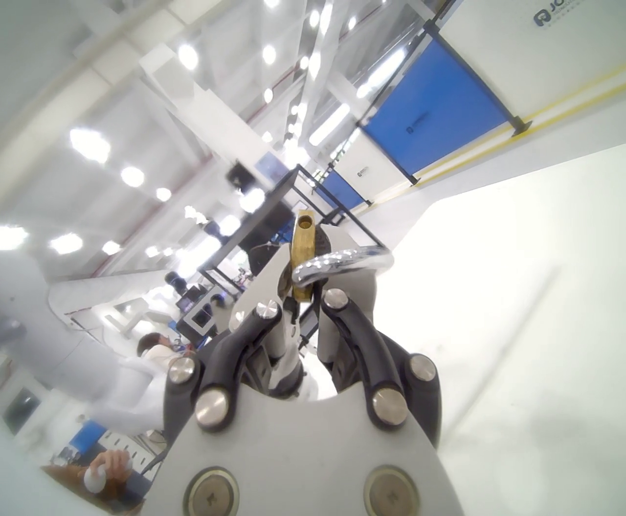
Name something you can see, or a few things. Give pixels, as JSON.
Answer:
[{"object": "shackle", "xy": [345, 261]}]

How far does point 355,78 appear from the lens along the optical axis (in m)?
4.562

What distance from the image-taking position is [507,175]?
162.8cm

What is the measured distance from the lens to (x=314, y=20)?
10.725ft

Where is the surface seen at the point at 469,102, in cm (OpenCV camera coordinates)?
(140.8, -128.4, 202.3)

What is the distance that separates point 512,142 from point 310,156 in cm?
385.2

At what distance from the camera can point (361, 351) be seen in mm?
71

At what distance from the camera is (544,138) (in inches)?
59.73

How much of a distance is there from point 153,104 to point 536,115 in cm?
375.8

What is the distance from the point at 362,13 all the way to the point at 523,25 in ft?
10.328

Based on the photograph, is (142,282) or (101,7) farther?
(142,282)

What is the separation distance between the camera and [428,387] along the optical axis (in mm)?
67

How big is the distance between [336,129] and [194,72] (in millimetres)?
2995

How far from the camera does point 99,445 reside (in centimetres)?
191.8

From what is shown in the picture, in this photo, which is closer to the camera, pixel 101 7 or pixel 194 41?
pixel 101 7

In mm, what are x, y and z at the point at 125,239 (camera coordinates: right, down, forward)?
(-3234, -118, 3951)

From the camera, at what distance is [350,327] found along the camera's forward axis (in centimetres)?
7.6

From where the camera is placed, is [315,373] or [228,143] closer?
[315,373]
